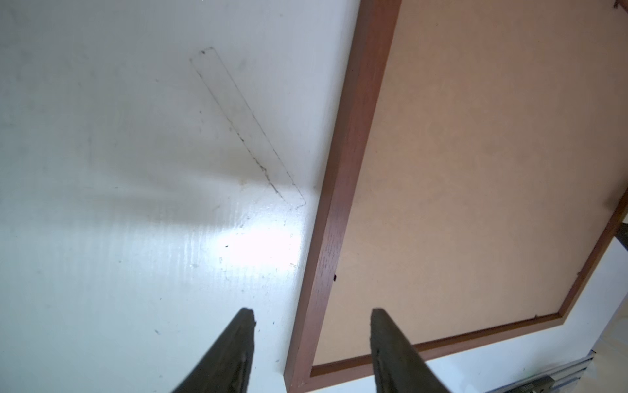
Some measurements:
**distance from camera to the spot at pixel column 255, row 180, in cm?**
Close to 12.5 centimeters.

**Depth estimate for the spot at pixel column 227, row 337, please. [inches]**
Close to 2.9 inches.

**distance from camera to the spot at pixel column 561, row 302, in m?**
I'd estimate 0.334 meters.

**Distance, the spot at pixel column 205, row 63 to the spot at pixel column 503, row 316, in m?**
Somewhere around 0.390 meters.

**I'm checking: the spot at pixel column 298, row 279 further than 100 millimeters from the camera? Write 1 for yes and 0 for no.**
1

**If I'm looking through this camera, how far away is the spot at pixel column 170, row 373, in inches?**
It's roughly 5.6 inches from the lens.

